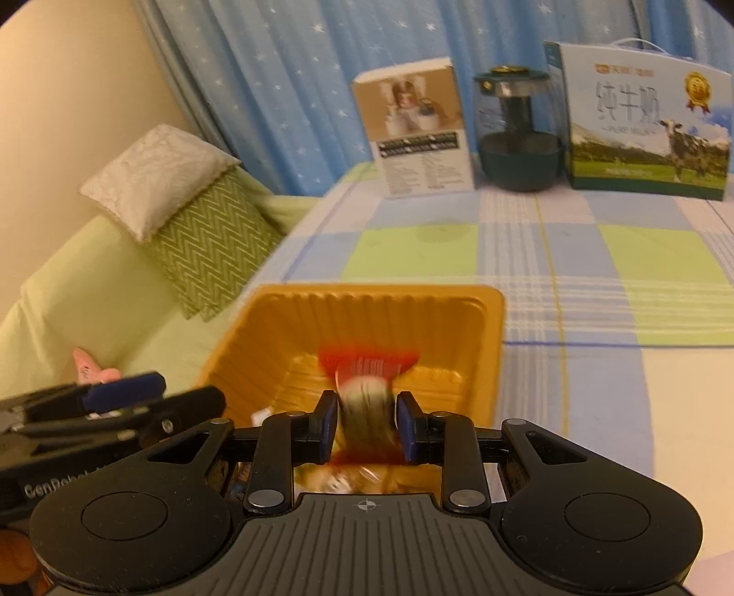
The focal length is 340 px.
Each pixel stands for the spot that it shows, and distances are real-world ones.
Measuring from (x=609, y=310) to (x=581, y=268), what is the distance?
6.0cm

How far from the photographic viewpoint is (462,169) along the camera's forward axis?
16.70 inches

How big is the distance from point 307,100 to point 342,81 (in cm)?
20.2

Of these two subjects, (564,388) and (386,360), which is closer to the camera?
(386,360)

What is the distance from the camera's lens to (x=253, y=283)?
1.416 ft

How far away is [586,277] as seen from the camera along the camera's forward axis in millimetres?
278

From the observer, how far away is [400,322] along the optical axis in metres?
0.26

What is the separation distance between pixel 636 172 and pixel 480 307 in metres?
0.36

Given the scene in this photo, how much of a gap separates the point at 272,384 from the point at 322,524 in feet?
0.84

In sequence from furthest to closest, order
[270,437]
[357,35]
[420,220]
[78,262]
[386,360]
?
[78,262] → [357,35] → [420,220] → [386,360] → [270,437]

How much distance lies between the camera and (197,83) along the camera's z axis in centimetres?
98.2

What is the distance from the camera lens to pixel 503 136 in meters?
0.39

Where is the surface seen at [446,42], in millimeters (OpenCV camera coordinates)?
(170, -578, 537)

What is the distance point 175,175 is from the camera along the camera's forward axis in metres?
0.88

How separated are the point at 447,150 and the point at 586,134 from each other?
0.19 m

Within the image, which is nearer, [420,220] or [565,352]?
[565,352]

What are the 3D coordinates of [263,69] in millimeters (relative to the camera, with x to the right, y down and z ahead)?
(-322, -788, 849)

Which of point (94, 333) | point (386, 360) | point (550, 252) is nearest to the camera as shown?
point (386, 360)

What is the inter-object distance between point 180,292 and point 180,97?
2.766 feet

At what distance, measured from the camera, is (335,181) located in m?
1.12

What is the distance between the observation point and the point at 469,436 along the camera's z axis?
8.2 centimetres

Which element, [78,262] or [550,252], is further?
[78,262]

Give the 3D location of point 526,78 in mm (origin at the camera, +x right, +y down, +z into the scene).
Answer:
(194, -286, 305)
